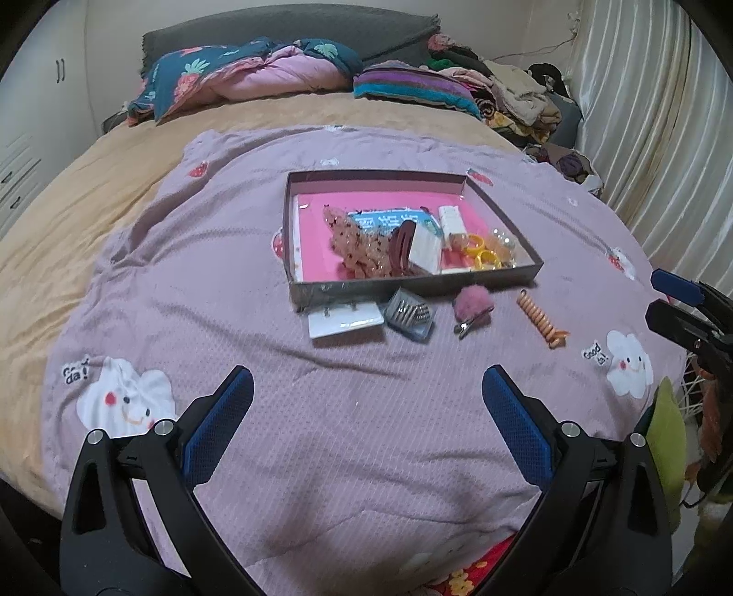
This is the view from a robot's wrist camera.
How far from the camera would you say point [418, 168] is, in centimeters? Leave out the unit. 50.6
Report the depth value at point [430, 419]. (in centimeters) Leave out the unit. 20.6
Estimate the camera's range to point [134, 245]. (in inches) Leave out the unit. 10.9
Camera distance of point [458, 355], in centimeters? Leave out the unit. 24.9
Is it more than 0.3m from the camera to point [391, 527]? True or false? false
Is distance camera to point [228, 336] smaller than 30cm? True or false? true
